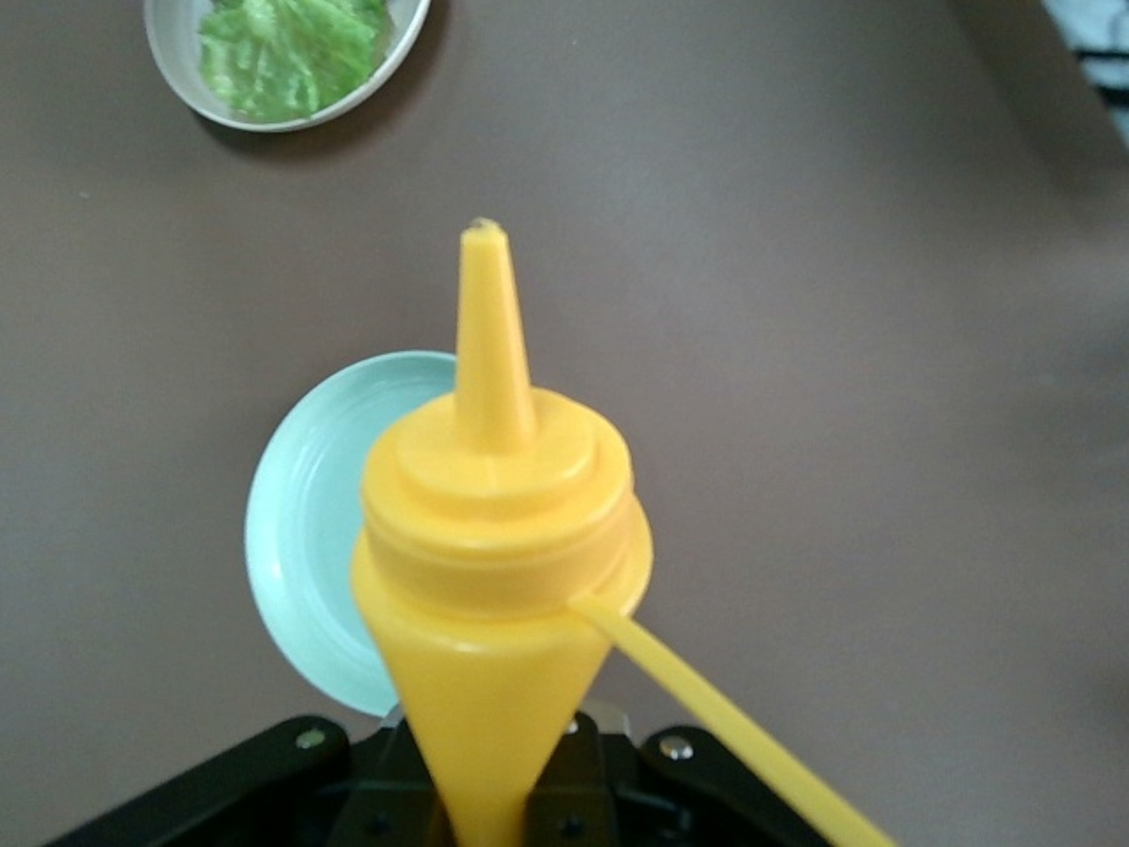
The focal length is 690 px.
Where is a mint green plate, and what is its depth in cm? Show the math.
Pixel: (304, 503)
Edges: (308, 679), (365, 361)
Span in the image = sqrt((365 - 308)^2 + (679 - 361)^2) = 323 px
Actual span: about 17.8 cm
Distance = focal length * actual span / span in the image = 690 * 17.8 / 323 = 38.0 cm
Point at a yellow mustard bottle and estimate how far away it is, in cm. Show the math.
Pixel: (503, 512)
Edges: (362, 485), (638, 602)
Span in the image = sqrt((638 - 362)^2 + (602 - 485)^2) = 300 px
Actual span: about 3.9 cm
Distance = focal length * actual span / span in the image = 690 * 3.9 / 300 = 9.0 cm
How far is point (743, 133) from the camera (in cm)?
38.0
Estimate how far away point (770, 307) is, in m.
0.368
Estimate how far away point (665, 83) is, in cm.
39.1
